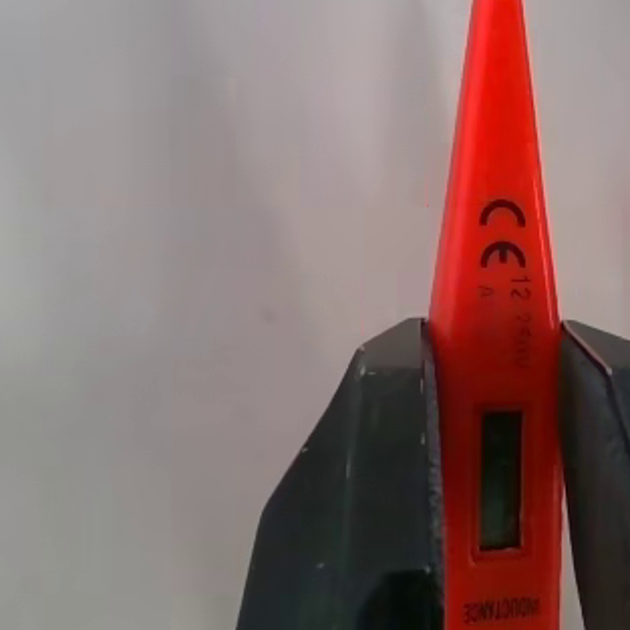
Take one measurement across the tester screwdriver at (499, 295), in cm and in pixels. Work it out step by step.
True span ≈ 1.4 cm
Edges: (431, 295), (556, 295)
Apparent span = 556 - 431 = 125 px
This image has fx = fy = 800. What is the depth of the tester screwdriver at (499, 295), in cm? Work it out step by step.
Depth = focal length · true span / apparent span = 800 · 1.4 / 125 = 9.0 cm
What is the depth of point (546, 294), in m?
0.092
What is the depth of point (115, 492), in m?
0.111
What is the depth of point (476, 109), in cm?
9.1
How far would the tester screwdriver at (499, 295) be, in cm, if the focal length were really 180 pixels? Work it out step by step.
Depth = focal length · true span / apparent span = 180 · 1.4 / 125 = 2.0 cm
